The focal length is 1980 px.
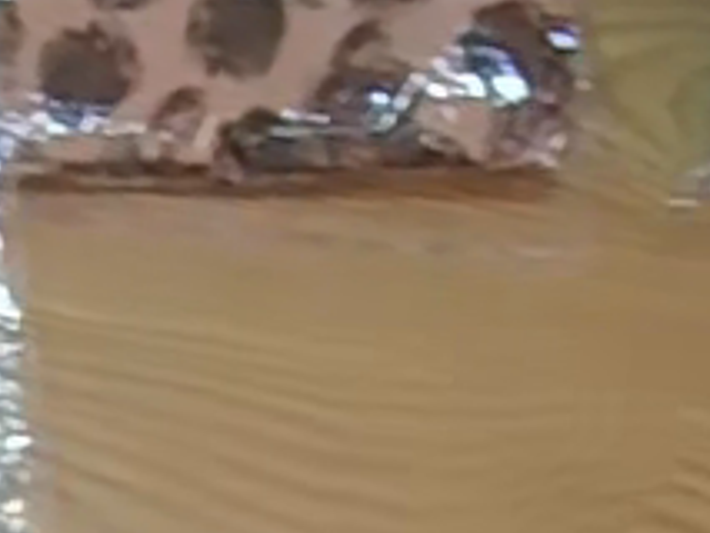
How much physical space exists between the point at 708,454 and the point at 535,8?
14.5 cm

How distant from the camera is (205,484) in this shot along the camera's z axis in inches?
22.75

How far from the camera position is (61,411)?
1.885ft

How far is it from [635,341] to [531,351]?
1.25 inches

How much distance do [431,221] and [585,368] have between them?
6.5cm

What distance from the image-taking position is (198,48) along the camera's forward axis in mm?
620

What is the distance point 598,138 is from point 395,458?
0.123 metres

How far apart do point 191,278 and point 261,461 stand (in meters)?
0.062

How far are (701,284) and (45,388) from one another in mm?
204

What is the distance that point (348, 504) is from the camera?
0.583 m

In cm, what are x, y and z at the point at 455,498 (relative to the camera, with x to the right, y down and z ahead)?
(2.9, 6.7, 58.8)

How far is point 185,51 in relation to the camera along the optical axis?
620 mm

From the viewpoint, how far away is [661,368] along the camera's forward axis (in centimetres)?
61.3

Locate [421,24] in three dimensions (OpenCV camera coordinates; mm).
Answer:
(21, -75, 620)

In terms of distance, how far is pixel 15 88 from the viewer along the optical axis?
0.604 metres

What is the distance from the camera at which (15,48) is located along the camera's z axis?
2.013 feet

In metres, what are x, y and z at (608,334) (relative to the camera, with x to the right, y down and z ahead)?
(0.076, 0.020, 0.615)

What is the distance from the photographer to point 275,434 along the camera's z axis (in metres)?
0.588
